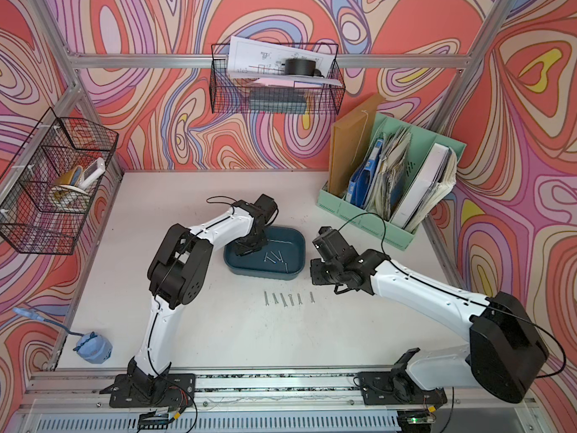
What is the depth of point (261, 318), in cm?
87.0
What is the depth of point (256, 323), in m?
0.860
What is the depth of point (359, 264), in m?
0.618
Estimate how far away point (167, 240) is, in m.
0.577
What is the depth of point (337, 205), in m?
1.046
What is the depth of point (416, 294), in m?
0.517
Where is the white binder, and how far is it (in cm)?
(433, 166), 87.3 cm
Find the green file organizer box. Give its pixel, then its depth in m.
(391, 178), 0.911 m
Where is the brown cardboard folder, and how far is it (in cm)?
(351, 133), 88.9 cm
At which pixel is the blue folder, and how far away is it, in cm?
(359, 186), 100.2 cm
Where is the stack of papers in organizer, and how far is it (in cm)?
(395, 142), 94.8 cm
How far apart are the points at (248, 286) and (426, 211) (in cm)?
58.0
